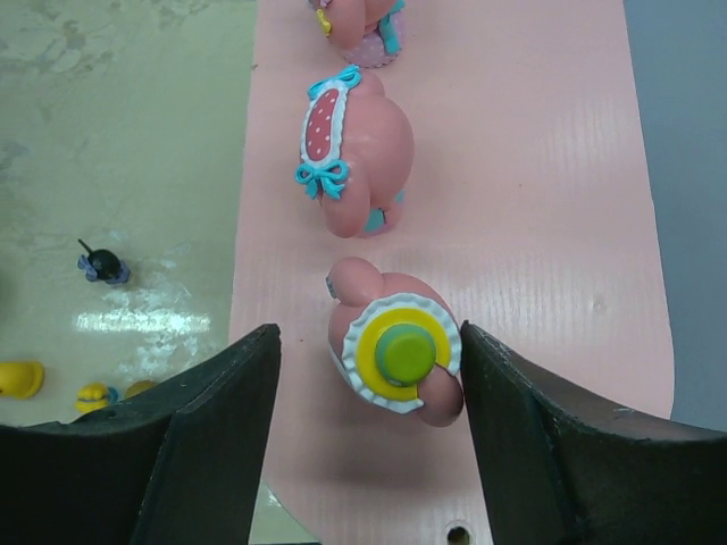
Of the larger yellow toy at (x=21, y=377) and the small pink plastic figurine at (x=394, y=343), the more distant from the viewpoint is the larger yellow toy.
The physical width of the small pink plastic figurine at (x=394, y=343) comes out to 0.037 m.
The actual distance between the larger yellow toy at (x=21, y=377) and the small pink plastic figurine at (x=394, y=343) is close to 0.508 m.
